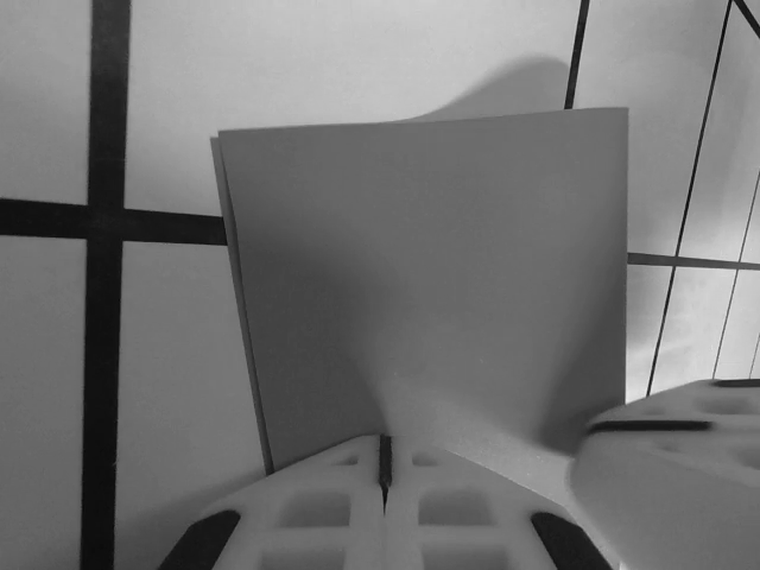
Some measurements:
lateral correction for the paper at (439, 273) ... right by 1cm
